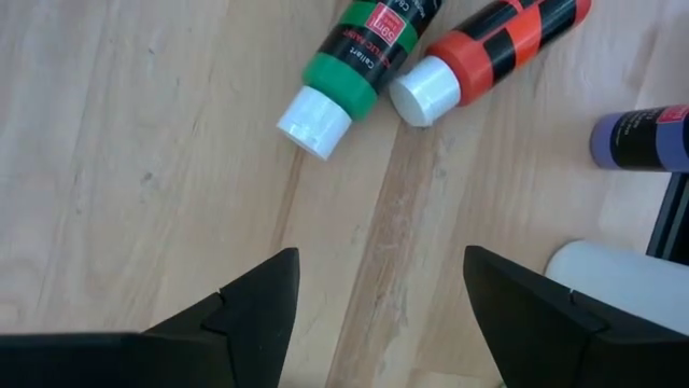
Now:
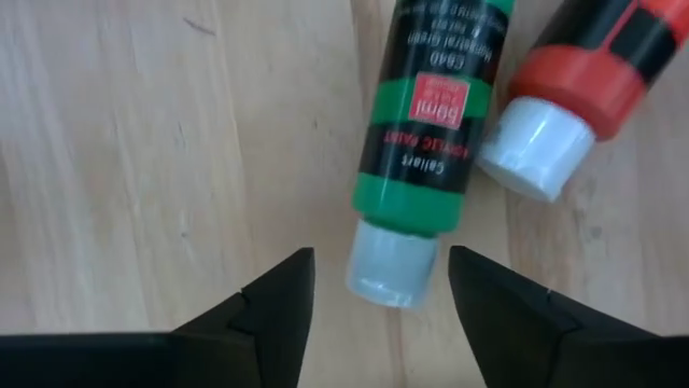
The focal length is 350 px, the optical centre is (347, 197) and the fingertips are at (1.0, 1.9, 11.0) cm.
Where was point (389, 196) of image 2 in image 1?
[332, 68]
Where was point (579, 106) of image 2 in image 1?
[461, 74]
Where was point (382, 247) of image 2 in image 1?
[316, 103]
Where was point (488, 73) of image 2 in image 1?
[419, 26]
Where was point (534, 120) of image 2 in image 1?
[434, 69]
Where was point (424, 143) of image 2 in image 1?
[368, 45]
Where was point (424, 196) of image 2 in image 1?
[355, 79]
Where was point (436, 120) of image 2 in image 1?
[380, 33]
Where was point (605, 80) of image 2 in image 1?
[477, 65]
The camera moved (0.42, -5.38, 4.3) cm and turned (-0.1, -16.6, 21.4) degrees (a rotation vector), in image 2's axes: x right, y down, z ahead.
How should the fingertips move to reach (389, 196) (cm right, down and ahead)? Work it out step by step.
Match in image 1: (332, 68)
Lens distortion: small
Without the rotation = (332, 68) rotated by (0.1, 16.6, -21.4) degrees = (385, 62)
Shift in y = 62 - 196 = -134 px
Pixels from centre = 62 - 197 = -135 px
Depth = (focal length · move down - pixels from centre · move ahead) / shift = (350 · (-5.38) - (-135) · 4.3) / (-134) = (-1883 - (-580.5)) / (-134) = -1302.5 / (-134) = 9.7 cm
Right of the camera = (x - centre x) · depth / focal length = (389 - 347) · 9.7 / 350 = 1.2 cm
Down from the camera = (y - centre y) · depth / focal length = (196 - 197) · 9.7 / 350 = 0.0 cm
From the fingertips = (right, down, depth) - fingertips = (1.2, 0.0, 9.7) - (1.0, 1.9, 11.0) = (0.2, -1.9, -1.3) cm
Is that point where the fingertips would close? no
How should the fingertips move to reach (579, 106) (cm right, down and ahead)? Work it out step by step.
Match in image 1: (461, 74)
Lens distortion: small
Without the rotation = (461, 74) rotated by (0.1, 16.6, -21.4) degrees = (522, 0)
Shift in y = 0 - 106 = -106 px
Pixels from centre = 0 - 197 = -197 px
Depth = (focal length · move down - pixels from centre · move ahead) / shift = (350 · (-5.38) - (-197) · 4.3) / (-106) = (-1883 - (-847.1)) / (-106) = -1035.9 / (-106) = 9.8 cm
Right of the camera = (x - centre x) · depth / focal length = (579 - 347) · 9.8 / 350 = 6.5 cm
Down from the camera = (y - centre y) · depth / focal length = (106 - 197) · 9.8 / 350 = -2.5 cm
From the fingertips = (right, down, depth) - fingertips = (6.5, -2.5, 9.8) - (1.0, 1.9, 11.0) = (5.5, -4.4, -1.2) cm
Is that point where the fingertips would close? no
